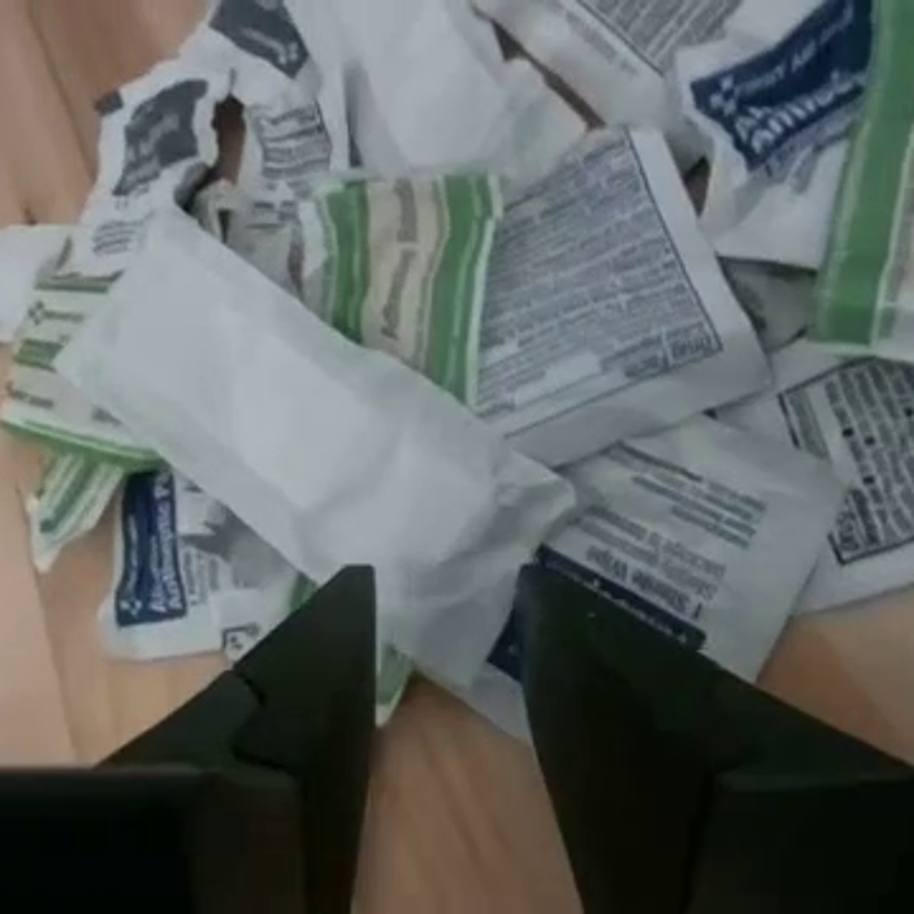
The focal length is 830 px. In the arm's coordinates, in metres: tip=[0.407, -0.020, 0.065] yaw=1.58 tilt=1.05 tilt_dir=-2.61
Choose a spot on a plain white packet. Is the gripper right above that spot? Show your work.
Plain white packet: at (318, 445)
Spot straight below the gripper: (452, 607)
Error right in the picture ≈ -0.015 m
Error up in the picture ≈ 0.025 m
Picture right, in the arm's axes = (cos(yaw), sin(yaw)) = (cos(1.58), sin(1.58)) = (-0.009, 1.000)
Picture up, in the arm's axes = (-sin(yaw), cos(yaw)) = (-1.000, -0.009)
Move = error right · picture right + error up · picture up = -0.015 · (-0.009, 1.000) + 0.025 · (-1.000, -0.009) = (-0.025, -0.015) m
Goal = tip + move = (0.407, -0.020) + (-0.025, -0.015) = (0.382, -0.035) m
Distance to move = √((-0.025)² + (-0.015)²) = 0.029 m
Lined up (within 0.02 m)? 0.029 ≥ 0.02, so no
